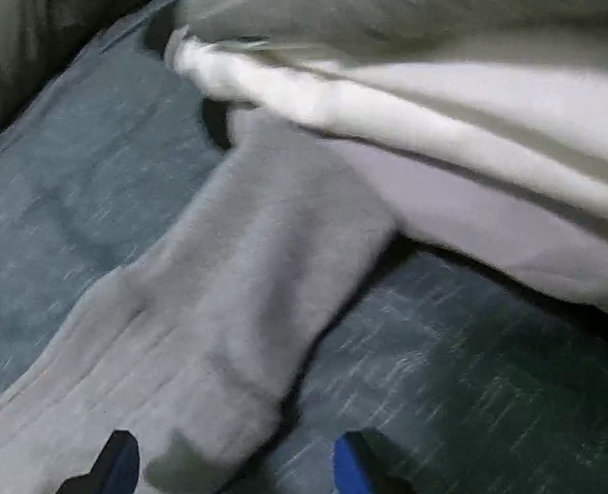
(1) Tell me the distance from the viewpoint to point (370,135). [inches]
Solution: Estimated at 4.8 inches.
(2) Measure the straight-line distance from point (370,135) to point (431,218). [inches]
Solution: Straight line: 1.2 inches.
(3) Quick one: depth of point (212,6)? [inches]
Solution: Maybe 5.4 inches.
(4) What's the z-distance of point (330,149) from the camera? [inches]
Solution: That's 5.6 inches.
(5) how far away is point (330,149) from point (285,312)
[inches]
Solution: They're about 2.3 inches apart.
